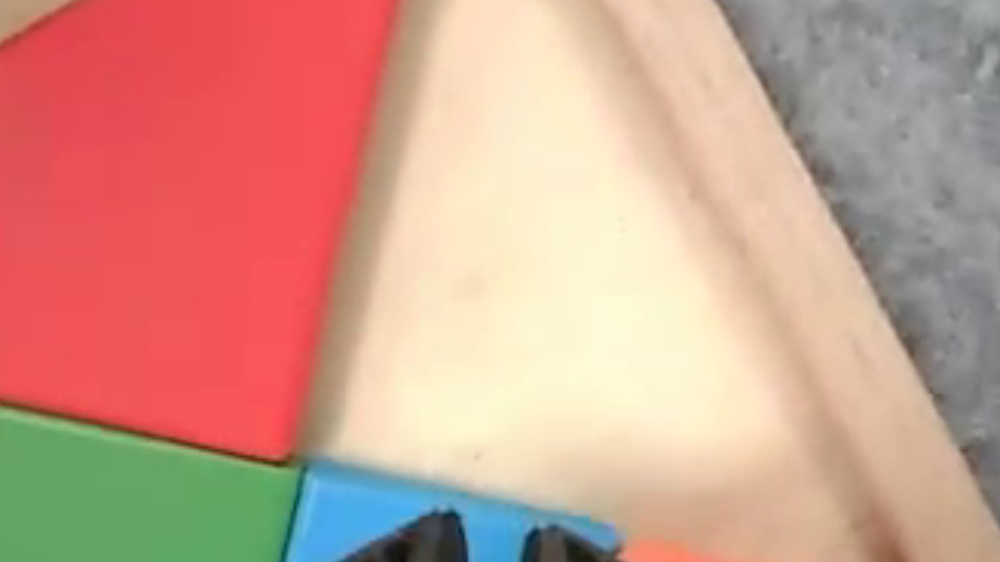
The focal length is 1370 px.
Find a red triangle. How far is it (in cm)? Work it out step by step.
Pixel: (90, 230)
Edge pixels: (6, 41), (247, 452)
Span in the image = √((247 - 6)² + (452 - 41)²) = 476 px
True span ≈ 4.7 cm
Distance = focal length · true span / span in the image = 1370 · 4.7 / 476 = 13.5 cm
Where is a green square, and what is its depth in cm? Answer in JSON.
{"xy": [84, 557], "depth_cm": 14.2}
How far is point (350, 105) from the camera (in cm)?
14.0
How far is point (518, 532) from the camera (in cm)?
14.9
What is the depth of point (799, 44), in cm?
15.4
